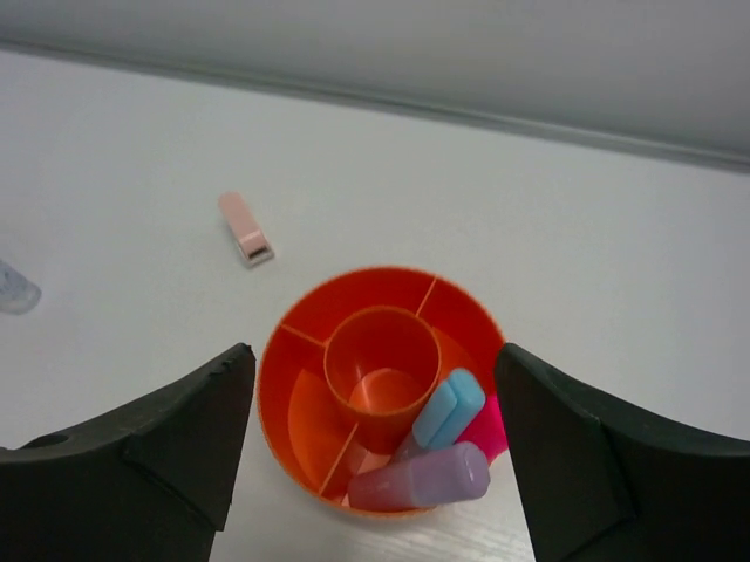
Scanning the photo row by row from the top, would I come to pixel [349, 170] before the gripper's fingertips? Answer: yes
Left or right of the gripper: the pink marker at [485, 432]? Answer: right
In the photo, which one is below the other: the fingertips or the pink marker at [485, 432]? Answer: the pink marker at [485, 432]
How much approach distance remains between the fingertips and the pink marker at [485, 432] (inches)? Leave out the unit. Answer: 0.7
